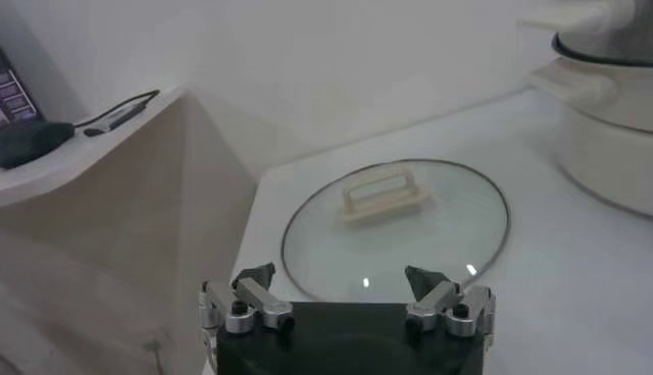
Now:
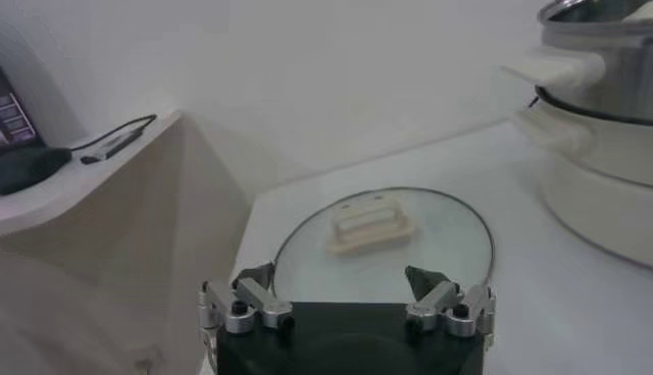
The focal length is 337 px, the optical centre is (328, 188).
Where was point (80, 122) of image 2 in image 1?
[81, 100]
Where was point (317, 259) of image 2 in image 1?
[328, 230]
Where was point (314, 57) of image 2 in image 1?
[319, 28]
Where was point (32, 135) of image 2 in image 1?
[33, 113]
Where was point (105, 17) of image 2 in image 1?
out of view
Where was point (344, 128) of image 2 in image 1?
[350, 103]
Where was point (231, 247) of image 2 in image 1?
[237, 227]
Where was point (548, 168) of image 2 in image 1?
[565, 130]
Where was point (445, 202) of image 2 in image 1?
[456, 171]
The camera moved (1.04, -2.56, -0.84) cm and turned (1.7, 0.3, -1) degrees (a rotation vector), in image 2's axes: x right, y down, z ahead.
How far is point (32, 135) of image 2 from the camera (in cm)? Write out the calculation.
Same point in image 1: (33, 113)
Lens distortion: small
With the camera's turn undone = (33, 113) rotated by (-1.7, -0.3, 1) degrees = (33, 118)
Parallax in y = 118 − 135 = -17 px
Pixels from centre = 118 − 188 = -70 px
Depth = (focal length × move down − pixels from centre × move ahead) / parallax = (337 × (-2.56) − (-70) × (-0.84)) / (-17) = (-862.72 − 58.8) / (-17) = -921.52 / (-17) = 54.2 cm
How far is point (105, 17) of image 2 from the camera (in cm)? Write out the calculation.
Same point in image 1: out of view, so can't triangulate
Depth ≈ 52.5 cm
